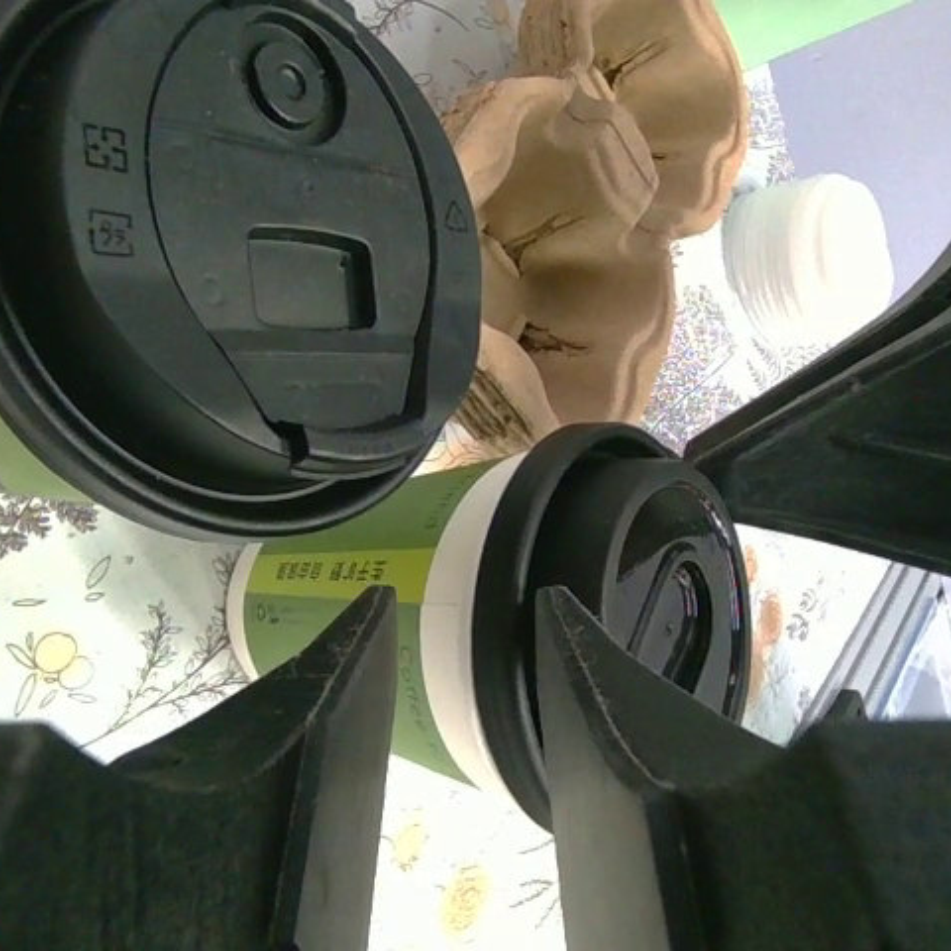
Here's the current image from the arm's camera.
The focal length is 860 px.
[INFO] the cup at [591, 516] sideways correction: 2.3 cm to the right
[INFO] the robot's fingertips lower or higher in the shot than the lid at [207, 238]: lower
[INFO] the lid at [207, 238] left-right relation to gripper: left
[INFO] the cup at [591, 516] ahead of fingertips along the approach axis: 1.9 cm
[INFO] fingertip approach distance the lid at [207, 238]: 1.3 cm
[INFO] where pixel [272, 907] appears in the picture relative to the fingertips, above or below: below
